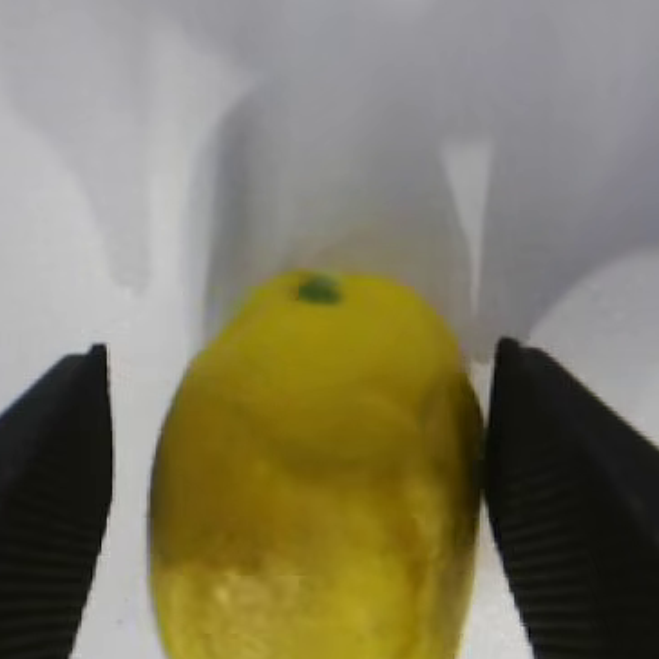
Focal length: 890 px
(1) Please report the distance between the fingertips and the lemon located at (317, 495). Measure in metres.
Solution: 0.022 m, roughly.
